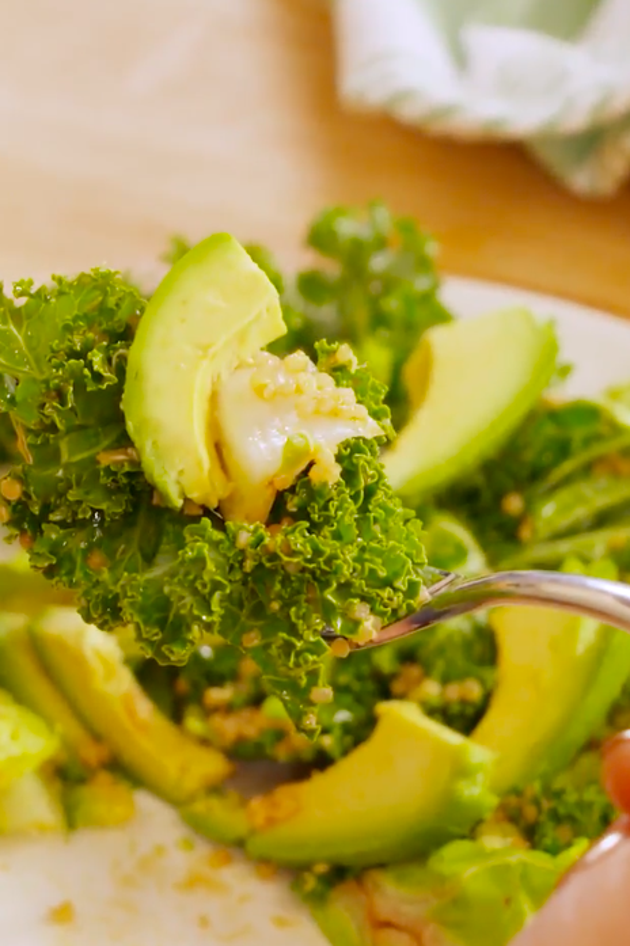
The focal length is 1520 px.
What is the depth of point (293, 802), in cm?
35.9
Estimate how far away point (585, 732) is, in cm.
36.7
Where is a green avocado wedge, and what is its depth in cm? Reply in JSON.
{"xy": [193, 361], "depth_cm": 27.9}
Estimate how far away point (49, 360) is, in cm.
28.5
